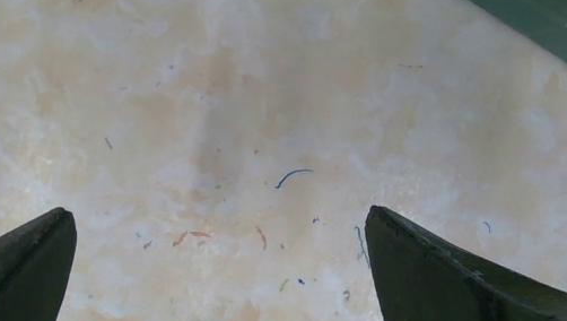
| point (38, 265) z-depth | 11.4 cm |
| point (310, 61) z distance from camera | 26.4 cm |
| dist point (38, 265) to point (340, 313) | 19.5 cm |
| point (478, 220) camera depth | 27.2 cm |
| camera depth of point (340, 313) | 27.6 cm |
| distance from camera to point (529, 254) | 27.3 cm |
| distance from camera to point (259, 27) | 26.3 cm |
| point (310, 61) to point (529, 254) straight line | 15.5 cm |
